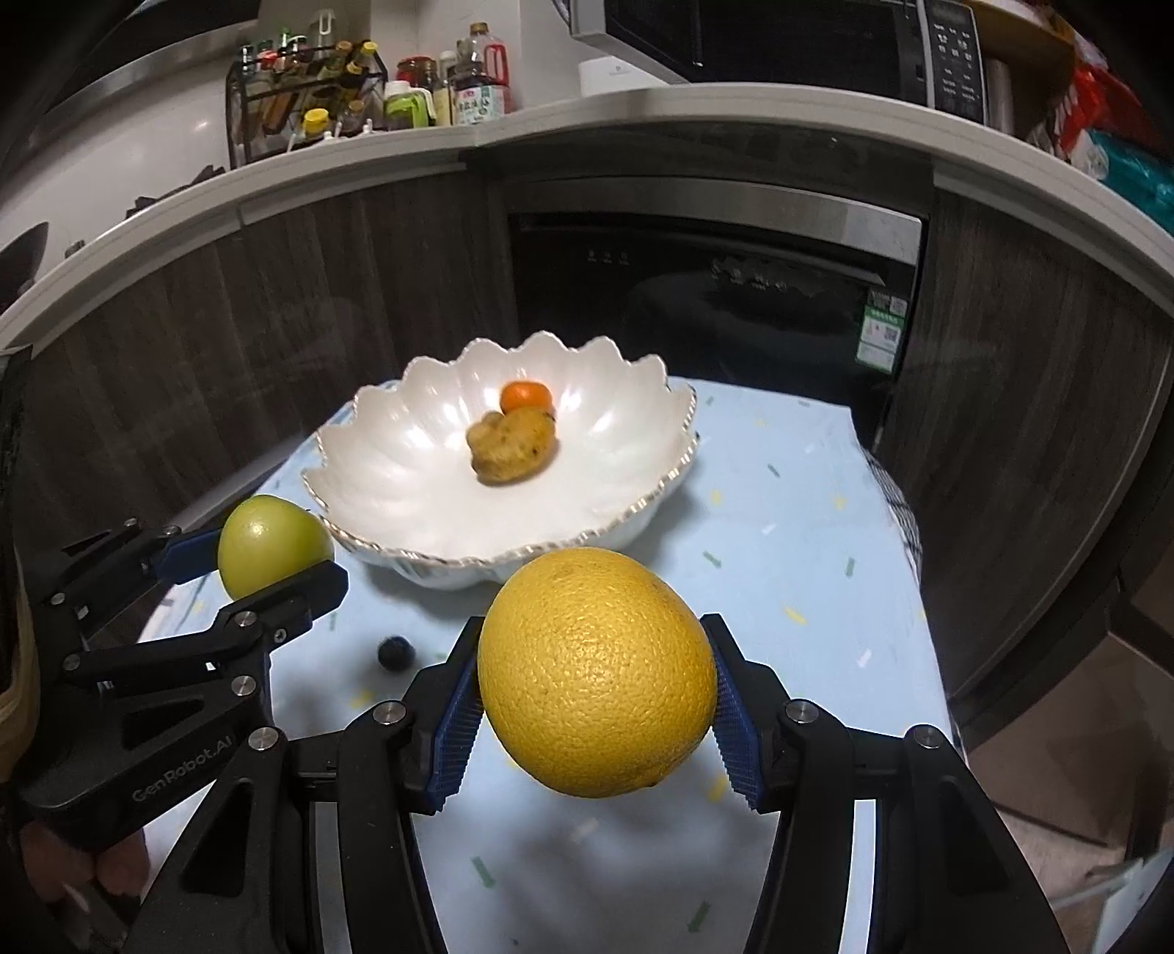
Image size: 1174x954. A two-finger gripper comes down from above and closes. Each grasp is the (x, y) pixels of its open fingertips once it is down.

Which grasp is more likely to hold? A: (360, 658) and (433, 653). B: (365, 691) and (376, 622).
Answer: A

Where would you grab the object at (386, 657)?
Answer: [[390, 677], [402, 633]]

